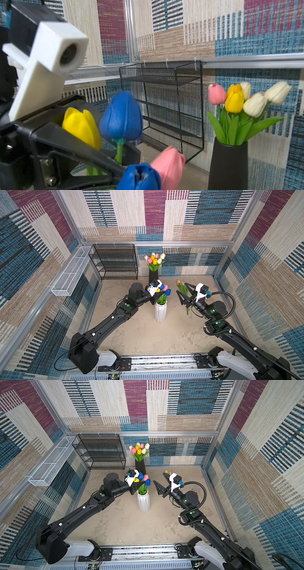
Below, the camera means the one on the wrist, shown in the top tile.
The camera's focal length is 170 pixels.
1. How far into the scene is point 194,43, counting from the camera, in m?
0.612 m.
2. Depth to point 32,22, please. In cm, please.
11.9 cm.
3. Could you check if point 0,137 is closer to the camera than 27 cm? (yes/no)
Yes.
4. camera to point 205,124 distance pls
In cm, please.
62.8 cm.
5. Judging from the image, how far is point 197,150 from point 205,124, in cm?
10.3 cm.
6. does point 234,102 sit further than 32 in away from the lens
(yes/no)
No.
